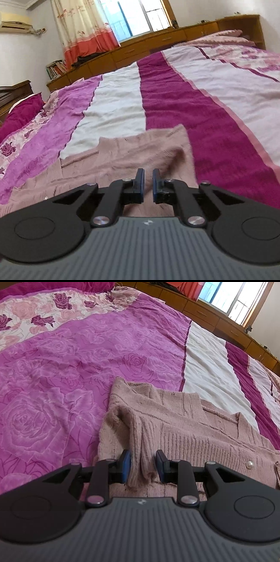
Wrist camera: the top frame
- farthest of the spot at (x=242, y=90) and the spot at (x=12, y=117): the spot at (x=12, y=117)
- viewer distance to the spot at (x=267, y=46): 1.30m
- depth order the spot at (x=127, y=28) vs the spot at (x=71, y=24) - farther: the spot at (x=127, y=28)
- straight-line distance the spot at (x=12, y=117) to the spot at (x=258, y=123): 1.50m
- the spot at (x=258, y=123) distance from lens: 0.24m
- the spot at (x=267, y=46)–the spot at (x=44, y=100) distance: 3.35m
- the spot at (x=44, y=100) z distance from camera: 2.21m
